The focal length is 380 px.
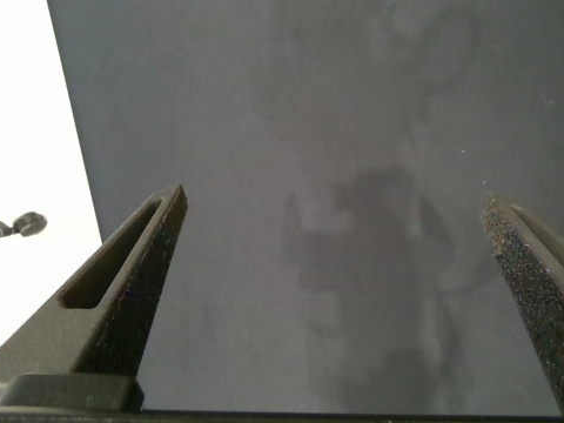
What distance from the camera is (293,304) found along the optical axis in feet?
1.074

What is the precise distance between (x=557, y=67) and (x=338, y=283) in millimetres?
227

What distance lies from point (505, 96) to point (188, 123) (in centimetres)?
24.9

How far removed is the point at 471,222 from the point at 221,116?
8.53 inches

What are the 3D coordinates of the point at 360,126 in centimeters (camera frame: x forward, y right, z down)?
(29.5, 6.1, -6.6)

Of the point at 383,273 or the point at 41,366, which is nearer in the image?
the point at 41,366

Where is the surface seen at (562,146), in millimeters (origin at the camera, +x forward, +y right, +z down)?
(263, 203, -47)

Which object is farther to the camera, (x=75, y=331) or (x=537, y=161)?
(x=537, y=161)

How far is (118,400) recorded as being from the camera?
0.063m

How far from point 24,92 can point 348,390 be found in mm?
396

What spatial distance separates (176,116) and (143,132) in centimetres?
3.4

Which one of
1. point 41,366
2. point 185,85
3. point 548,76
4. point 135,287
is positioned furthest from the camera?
point 185,85

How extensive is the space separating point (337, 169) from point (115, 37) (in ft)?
0.725

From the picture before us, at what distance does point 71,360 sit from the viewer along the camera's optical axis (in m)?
0.069

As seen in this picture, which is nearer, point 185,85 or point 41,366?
point 41,366

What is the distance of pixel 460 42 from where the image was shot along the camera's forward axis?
0.271 metres

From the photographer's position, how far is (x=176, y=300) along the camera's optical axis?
352mm

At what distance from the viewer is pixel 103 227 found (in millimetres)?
359

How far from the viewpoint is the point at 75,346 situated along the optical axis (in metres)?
0.071

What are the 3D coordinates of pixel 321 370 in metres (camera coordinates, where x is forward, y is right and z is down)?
(0.329, 0.035, 0.138)

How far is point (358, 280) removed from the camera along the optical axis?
12.25 inches

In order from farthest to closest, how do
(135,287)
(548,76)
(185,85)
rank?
(185,85)
(548,76)
(135,287)

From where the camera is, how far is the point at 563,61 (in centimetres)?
25.7
